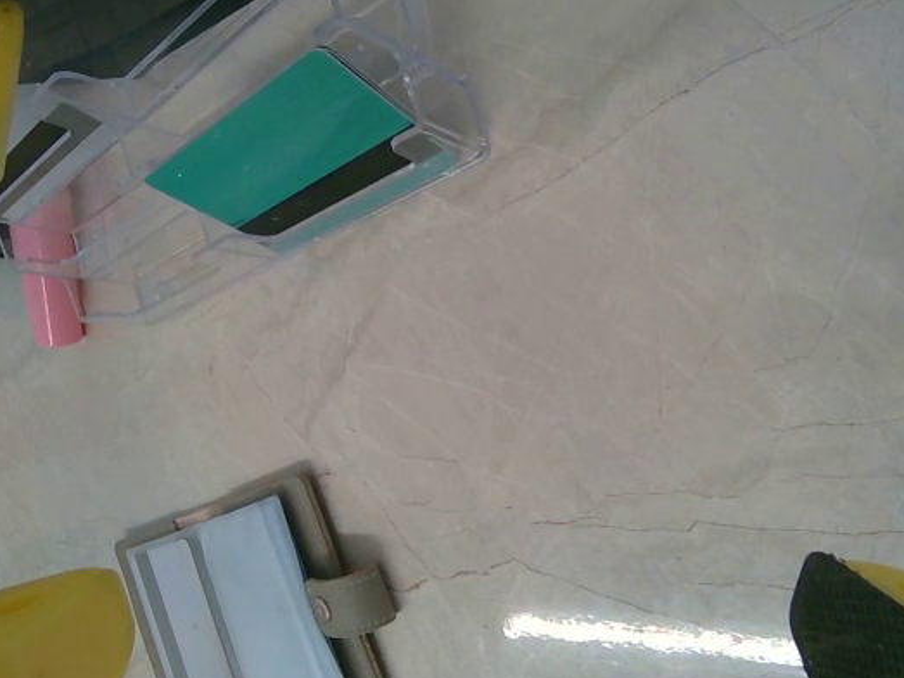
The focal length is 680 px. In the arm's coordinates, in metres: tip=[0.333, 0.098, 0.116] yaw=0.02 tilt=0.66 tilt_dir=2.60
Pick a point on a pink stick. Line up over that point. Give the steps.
Pink stick: pixel (45, 265)
Going straight down, the gripper lands at: (683, 430)
Offset right in the image ≈ -0.295 m
Offset up in the image ≈ 0.048 m
Image right, in the arm's axes = (cos(yaw), sin(yaw)) = (cos(0.02), sin(0.02)) = (1.000, 0.020)
Image up, in the arm's axes = (-sin(yaw), cos(yaw)) = (-0.020, 1.000)
Move = offset right * image right + offset up * image up = -0.295 * (1.000, 0.020) + 0.048 * (-0.020, 1.000) = (-0.296, 0.042) m
New position = tip + move = (0.333, 0.098) + (-0.296, 0.042) = (0.037, 0.140) m
Length of the move = sqrt((-0.296)^2 + 0.042^2) = 0.299 m
Already lined up (within 0.02 m)? 0.299 >= 0.02, so no
